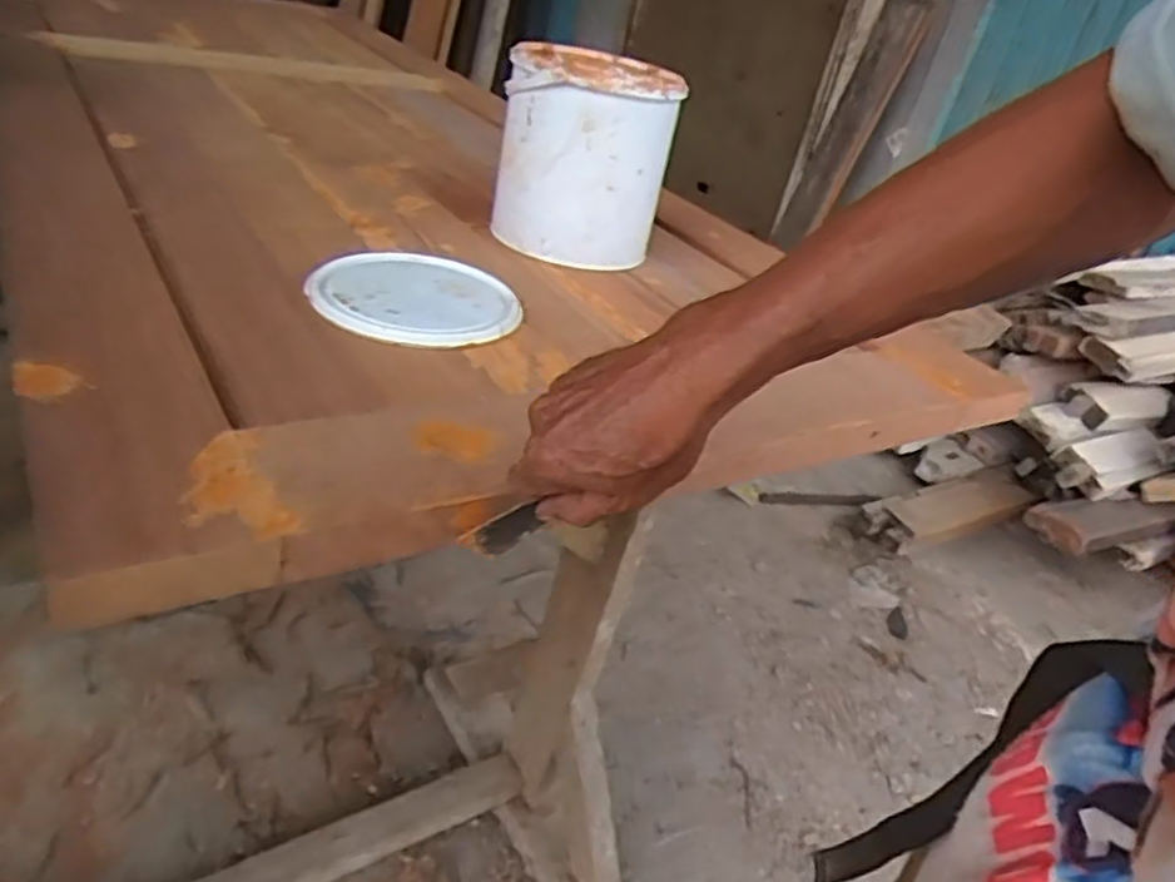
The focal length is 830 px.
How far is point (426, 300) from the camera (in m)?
0.715
